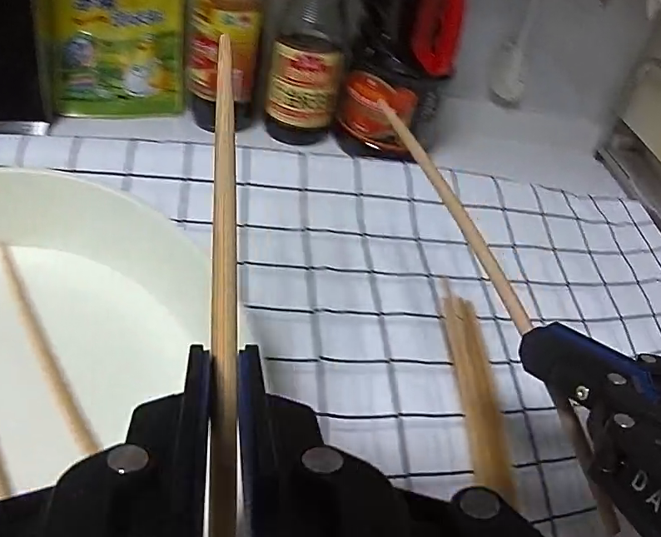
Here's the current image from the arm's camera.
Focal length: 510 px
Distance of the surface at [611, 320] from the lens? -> The camera is 40.0 cm from the surface at [611, 320].
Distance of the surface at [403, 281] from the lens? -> The camera is 37.7 cm from the surface at [403, 281].
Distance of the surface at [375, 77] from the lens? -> The camera is 41.8 cm from the surface at [375, 77].
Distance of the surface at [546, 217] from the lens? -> The camera is 46.2 cm from the surface at [546, 217].
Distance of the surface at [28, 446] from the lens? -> The camera is 20.6 cm from the surface at [28, 446].
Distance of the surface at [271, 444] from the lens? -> The camera is 8.7 cm from the surface at [271, 444].
